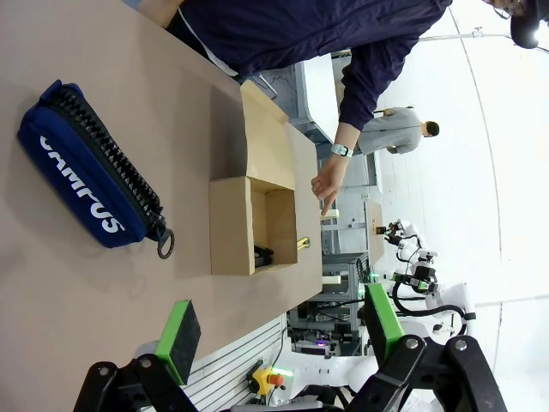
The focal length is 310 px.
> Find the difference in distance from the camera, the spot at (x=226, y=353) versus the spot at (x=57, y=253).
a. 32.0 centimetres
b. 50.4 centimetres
b
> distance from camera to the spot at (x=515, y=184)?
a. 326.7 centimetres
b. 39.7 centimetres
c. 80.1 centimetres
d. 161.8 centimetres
a
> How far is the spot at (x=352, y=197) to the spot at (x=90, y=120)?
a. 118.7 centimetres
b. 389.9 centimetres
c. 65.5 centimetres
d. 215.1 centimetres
b
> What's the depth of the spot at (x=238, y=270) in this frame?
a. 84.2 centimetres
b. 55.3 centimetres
b
